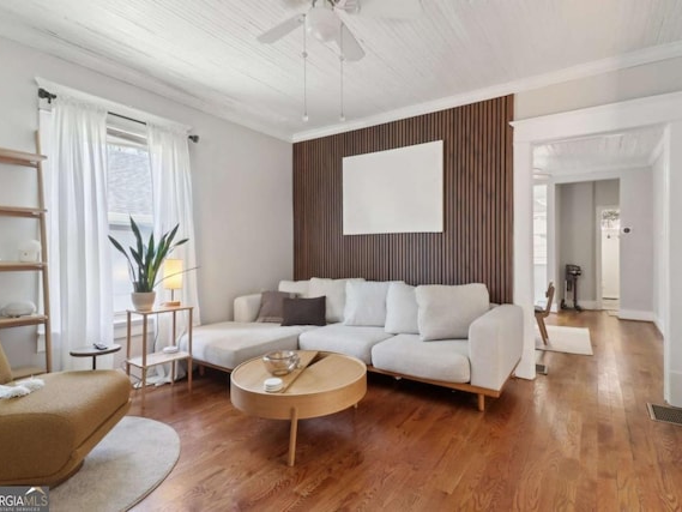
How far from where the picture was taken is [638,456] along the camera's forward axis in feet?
6.47

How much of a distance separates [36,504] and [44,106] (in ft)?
8.77

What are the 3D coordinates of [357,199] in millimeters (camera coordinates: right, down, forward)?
(214, -690, 4382)

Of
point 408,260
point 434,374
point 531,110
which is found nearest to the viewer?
point 434,374

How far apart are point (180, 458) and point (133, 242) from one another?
2.14 meters

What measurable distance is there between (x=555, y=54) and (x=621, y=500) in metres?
3.04

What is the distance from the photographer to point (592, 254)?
7299mm

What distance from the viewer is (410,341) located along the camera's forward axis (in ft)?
10.2

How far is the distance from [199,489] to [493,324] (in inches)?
81.8

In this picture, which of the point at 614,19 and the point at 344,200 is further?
the point at 344,200

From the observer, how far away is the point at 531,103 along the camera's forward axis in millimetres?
3259

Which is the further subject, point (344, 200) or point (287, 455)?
point (344, 200)

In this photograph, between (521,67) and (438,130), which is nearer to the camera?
(521,67)

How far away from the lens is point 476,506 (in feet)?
5.31

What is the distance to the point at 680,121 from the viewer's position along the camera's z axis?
2588 millimetres

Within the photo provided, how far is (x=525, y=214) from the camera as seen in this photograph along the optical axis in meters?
3.28

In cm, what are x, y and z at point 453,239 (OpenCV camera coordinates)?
(120, -18, 374)

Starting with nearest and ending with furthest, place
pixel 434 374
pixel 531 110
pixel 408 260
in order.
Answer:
pixel 434 374
pixel 531 110
pixel 408 260

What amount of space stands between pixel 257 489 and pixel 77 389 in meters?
1.11

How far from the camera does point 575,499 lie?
164cm

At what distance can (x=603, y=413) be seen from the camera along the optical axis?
8.25ft

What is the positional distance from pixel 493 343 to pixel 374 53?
2.43m

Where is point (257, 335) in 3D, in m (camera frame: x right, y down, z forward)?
(-0.77, 0.74, 3.37)
